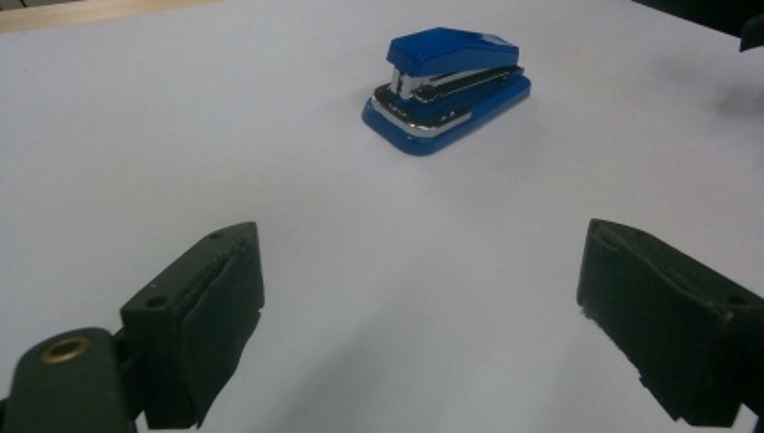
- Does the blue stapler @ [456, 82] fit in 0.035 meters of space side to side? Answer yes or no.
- no
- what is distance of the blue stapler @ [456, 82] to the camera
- 25.1 centimeters
